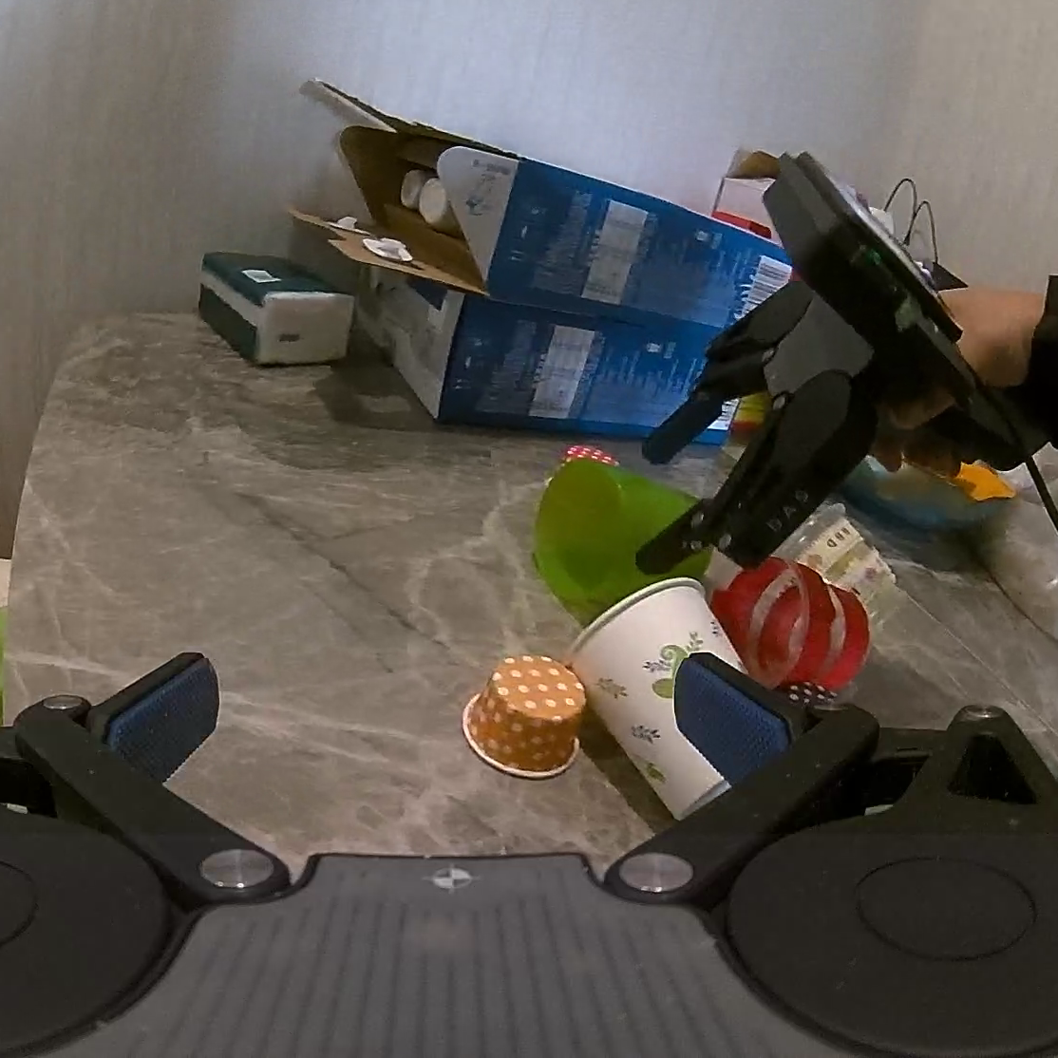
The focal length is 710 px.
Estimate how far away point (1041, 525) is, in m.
0.507
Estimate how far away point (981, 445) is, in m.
0.258
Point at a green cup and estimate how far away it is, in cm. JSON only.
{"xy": [599, 511], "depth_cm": 35.1}
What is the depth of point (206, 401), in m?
0.482
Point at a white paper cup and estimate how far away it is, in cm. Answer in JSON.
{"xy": [626, 656], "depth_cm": 25.7}
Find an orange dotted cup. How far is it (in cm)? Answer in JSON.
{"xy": [520, 721], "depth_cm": 25.3}
